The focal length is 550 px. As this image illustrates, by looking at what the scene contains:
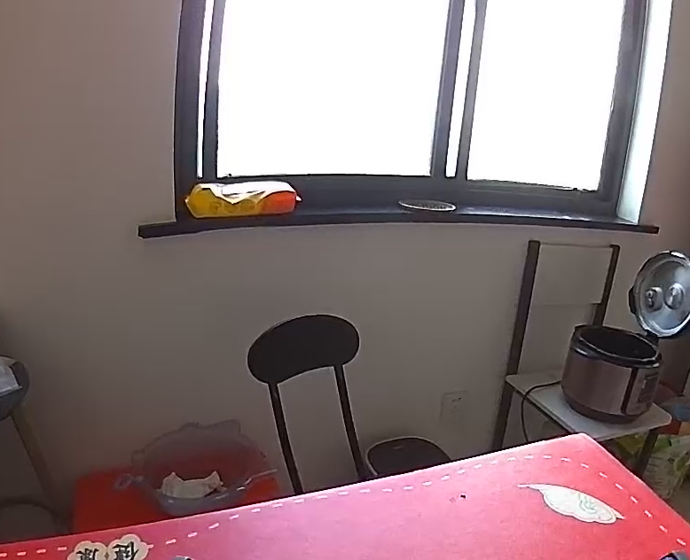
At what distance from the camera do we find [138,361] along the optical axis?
1.248 m

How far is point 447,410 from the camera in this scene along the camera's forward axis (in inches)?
63.81

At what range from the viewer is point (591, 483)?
656 millimetres

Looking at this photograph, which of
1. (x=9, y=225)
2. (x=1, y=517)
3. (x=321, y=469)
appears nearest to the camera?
(x=9, y=225)

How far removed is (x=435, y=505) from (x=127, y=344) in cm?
88.3

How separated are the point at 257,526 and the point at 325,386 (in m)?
0.860

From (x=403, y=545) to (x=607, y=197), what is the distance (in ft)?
5.170

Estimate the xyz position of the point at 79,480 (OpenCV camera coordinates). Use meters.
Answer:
(-0.702, 0.469, 1.221)

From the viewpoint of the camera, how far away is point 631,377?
4.232ft

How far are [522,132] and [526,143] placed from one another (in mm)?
37

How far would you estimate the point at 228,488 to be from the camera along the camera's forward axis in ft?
3.984

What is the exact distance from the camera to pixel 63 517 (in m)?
1.214

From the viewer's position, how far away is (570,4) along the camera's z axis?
1485 mm

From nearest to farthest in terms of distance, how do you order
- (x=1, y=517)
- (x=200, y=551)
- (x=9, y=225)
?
(x=200, y=551)
(x=9, y=225)
(x=1, y=517)

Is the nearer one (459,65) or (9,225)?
(9,225)

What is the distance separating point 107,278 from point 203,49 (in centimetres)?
57.0

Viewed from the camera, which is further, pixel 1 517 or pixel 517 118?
pixel 517 118

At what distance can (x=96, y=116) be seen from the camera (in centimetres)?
108.2

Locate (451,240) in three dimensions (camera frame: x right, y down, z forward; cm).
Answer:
(28.0, -10.9, 143.9)

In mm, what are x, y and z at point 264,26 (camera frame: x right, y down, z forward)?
(-213, -637, 1248)

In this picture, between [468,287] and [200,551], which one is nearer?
[200,551]

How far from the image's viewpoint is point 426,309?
1479mm

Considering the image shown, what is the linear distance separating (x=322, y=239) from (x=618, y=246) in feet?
3.246
